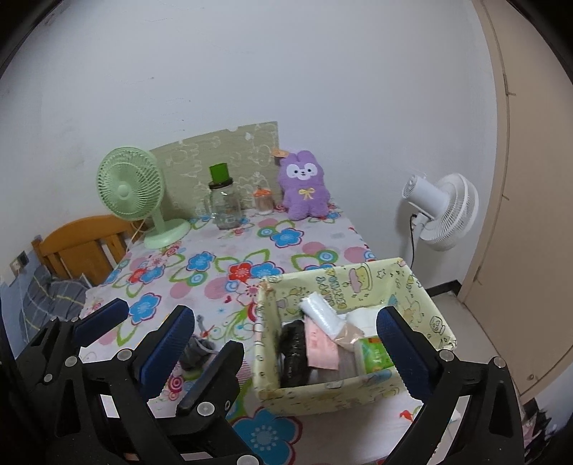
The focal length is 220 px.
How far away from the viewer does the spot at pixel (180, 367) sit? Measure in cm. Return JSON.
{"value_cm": 26.7}
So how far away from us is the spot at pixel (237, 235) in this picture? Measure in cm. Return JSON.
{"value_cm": 59.3}
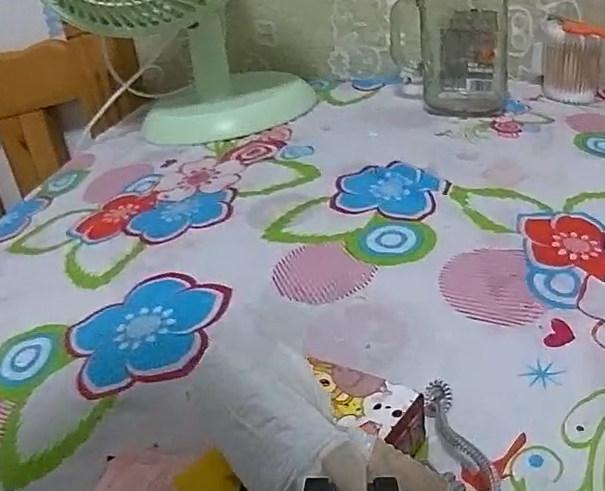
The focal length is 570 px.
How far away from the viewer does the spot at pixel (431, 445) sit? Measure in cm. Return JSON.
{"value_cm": 18.9}
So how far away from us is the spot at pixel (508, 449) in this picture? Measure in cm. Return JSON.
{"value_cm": 18.1}
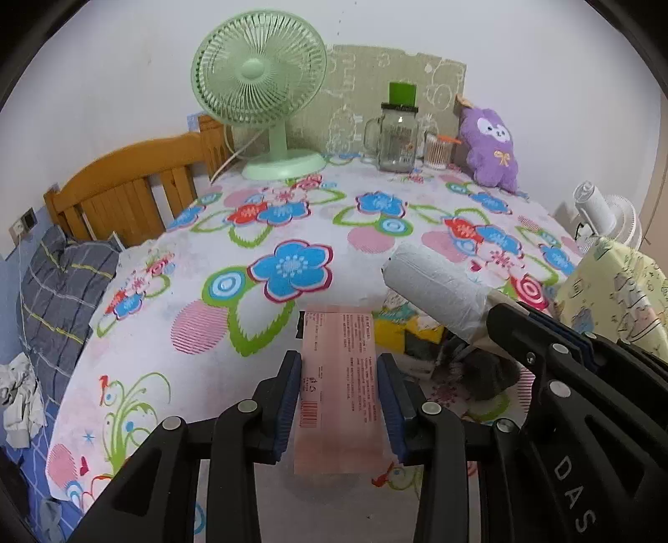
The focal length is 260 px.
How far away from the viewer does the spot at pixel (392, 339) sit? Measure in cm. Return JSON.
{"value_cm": 15.8}
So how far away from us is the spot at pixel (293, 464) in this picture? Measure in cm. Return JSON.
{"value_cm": 12.4}
